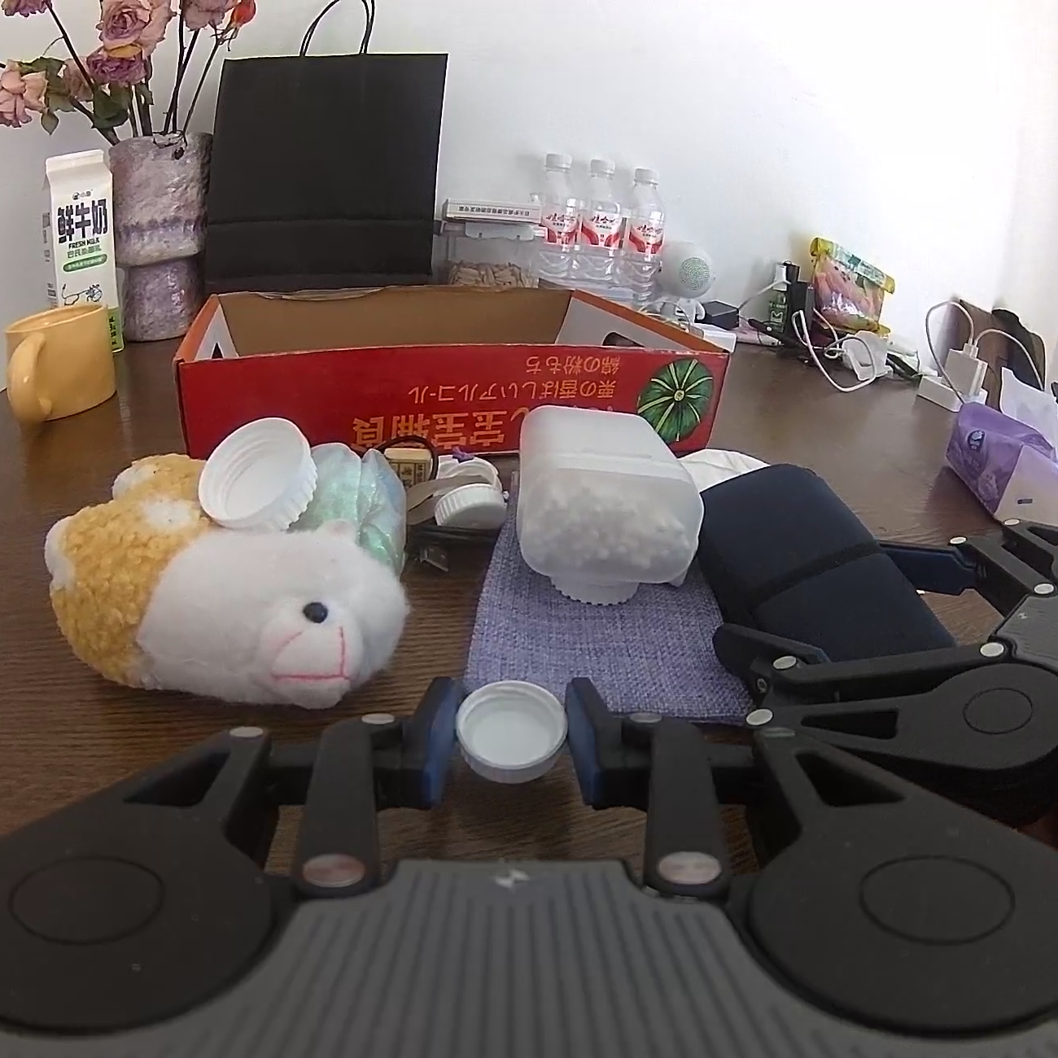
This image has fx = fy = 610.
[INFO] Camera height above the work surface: 14 cm
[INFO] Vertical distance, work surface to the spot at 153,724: 0 cm
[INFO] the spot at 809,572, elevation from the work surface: 4 cm
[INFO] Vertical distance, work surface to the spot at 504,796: 0 cm
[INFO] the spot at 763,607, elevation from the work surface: 3 cm
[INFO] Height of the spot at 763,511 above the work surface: 4 cm
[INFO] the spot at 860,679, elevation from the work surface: 5 cm
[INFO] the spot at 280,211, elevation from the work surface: 14 cm
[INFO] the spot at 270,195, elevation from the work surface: 15 cm
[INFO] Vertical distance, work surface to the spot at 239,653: 3 cm
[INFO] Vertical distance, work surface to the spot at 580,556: 3 cm
